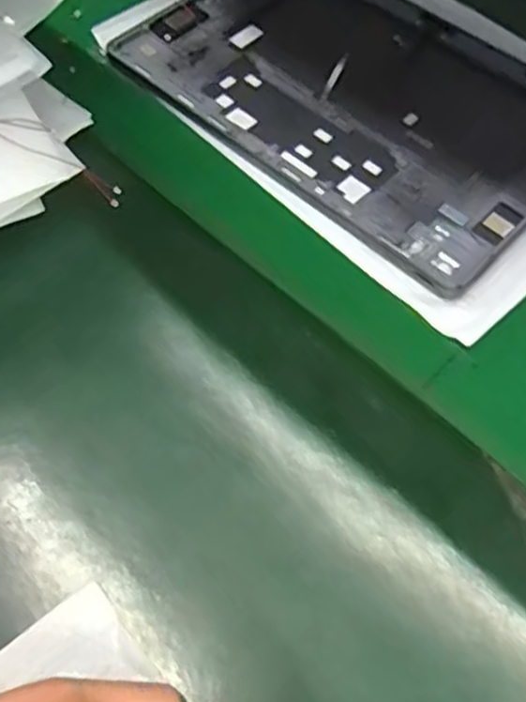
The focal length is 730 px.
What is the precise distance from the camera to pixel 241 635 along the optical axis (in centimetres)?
27.5

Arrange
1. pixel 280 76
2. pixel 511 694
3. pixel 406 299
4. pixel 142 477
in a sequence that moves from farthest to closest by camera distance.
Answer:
1. pixel 280 76
2. pixel 406 299
3. pixel 142 477
4. pixel 511 694

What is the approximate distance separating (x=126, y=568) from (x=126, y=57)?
0.976 feet

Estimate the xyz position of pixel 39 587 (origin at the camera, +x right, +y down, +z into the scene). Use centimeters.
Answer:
(-8.6, 9.0, 28.3)

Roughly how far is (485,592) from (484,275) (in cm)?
14.9

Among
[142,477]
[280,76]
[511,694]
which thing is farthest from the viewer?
[280,76]

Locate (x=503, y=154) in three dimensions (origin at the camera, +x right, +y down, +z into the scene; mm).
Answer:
(131, -107, 396)

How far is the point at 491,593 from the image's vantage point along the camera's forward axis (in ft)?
0.92

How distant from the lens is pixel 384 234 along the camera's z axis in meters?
0.37

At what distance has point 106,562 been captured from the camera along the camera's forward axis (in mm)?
286

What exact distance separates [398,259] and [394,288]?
18 mm

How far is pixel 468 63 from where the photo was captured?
1.426 feet

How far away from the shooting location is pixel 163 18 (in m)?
0.44

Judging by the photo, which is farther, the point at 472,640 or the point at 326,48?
the point at 326,48

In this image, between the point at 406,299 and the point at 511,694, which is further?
the point at 406,299

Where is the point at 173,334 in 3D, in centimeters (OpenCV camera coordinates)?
(-4.1, -0.8, 33.5)

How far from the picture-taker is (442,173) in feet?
1.27

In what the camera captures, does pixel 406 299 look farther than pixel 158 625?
Yes

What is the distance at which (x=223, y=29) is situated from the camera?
44.3 centimetres

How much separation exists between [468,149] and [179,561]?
26.4cm

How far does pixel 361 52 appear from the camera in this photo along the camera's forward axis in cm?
43.3

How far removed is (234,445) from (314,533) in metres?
0.05

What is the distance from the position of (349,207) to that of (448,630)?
20.4 centimetres
